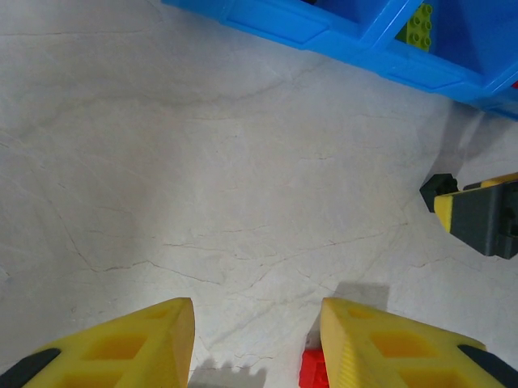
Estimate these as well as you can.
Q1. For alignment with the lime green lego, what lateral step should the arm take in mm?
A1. right 154

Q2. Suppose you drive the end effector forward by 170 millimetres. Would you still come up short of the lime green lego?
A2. Yep.

